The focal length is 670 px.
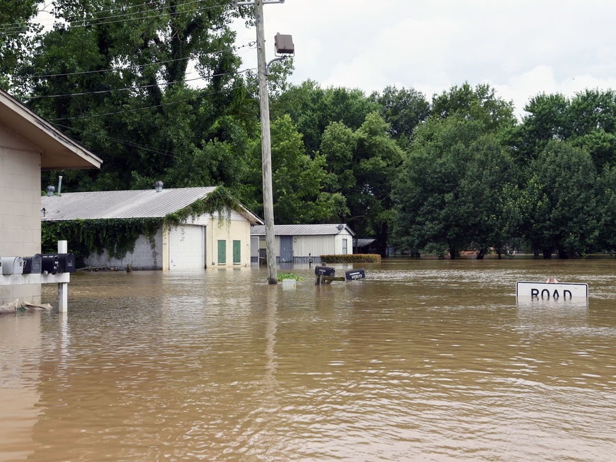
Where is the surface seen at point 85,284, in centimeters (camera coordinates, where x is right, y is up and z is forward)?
(-859, -208, 2578)

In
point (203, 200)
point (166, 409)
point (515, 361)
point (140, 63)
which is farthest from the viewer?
point (140, 63)

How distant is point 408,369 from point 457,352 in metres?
1.42

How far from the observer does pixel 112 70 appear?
5421 centimetres

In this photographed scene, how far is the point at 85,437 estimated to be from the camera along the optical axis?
4.96m

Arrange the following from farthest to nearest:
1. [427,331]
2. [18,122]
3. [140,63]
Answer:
[140,63] > [18,122] > [427,331]

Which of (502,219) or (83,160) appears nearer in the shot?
(83,160)

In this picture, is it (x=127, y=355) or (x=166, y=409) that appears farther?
(x=127, y=355)

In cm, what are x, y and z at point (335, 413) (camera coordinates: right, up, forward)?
(23, -152, 554)

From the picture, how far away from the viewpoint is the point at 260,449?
4.61m

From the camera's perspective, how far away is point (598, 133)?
71305 mm

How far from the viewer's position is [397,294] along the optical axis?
19212 millimetres

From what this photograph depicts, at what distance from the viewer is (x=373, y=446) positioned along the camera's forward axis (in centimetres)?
464

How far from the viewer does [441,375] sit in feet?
23.5

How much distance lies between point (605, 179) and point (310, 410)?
68.4 meters

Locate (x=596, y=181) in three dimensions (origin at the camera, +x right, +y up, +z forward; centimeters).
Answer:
(2896, 500, 6671)

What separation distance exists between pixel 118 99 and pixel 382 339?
50.0 meters

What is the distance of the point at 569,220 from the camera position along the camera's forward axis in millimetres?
65743

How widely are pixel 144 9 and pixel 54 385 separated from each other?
164 ft

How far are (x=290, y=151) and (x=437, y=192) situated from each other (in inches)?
699

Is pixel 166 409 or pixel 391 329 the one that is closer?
pixel 166 409

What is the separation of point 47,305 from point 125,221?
27854mm

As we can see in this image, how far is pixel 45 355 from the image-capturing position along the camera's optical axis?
28.4ft
